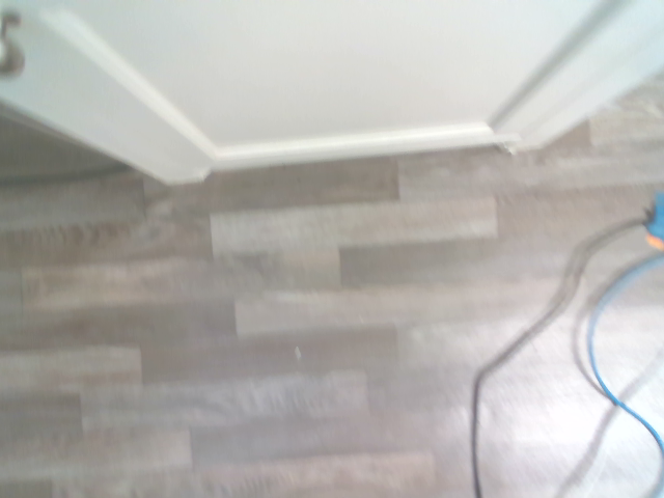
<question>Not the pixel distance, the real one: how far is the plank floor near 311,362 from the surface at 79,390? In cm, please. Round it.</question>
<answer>36 cm</answer>
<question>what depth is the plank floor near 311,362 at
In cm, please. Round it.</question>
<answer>98 cm</answer>
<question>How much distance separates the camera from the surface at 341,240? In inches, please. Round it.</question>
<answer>39 in</answer>
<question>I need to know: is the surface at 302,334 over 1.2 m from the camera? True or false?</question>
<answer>false</answer>
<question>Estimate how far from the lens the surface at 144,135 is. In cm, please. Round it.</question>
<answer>69 cm</answer>
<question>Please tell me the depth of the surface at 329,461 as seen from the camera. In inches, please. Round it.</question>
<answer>39 in</answer>
